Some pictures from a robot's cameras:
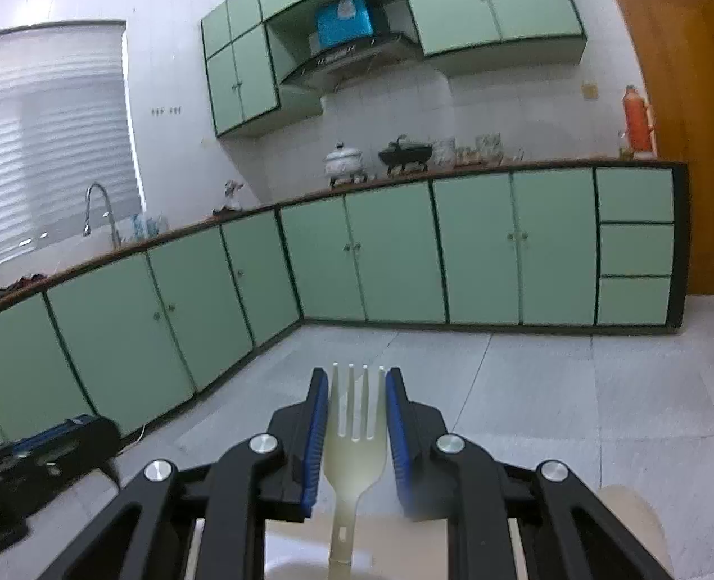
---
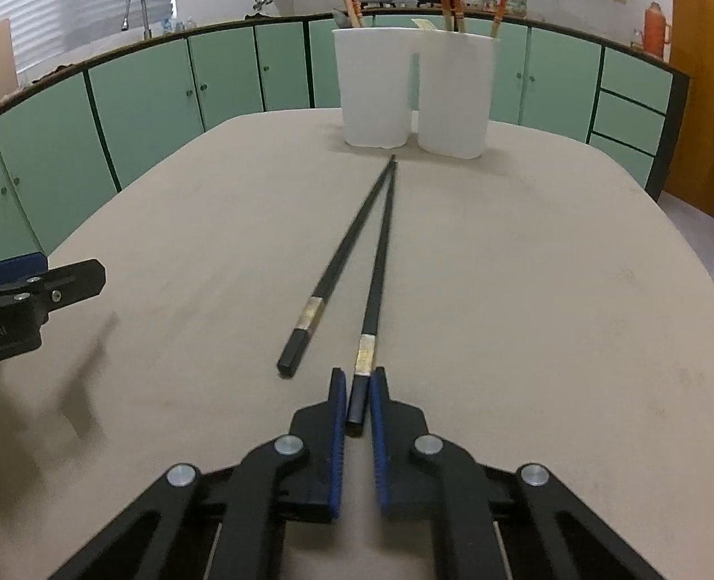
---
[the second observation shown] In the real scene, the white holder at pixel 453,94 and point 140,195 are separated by one foot, point to point.
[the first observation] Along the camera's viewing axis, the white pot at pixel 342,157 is six feet out.
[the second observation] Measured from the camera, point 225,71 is four feet away.
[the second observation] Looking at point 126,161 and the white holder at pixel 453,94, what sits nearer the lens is the white holder at pixel 453,94.
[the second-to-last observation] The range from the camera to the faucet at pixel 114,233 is five feet.
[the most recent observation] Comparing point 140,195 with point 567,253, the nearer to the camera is point 567,253.
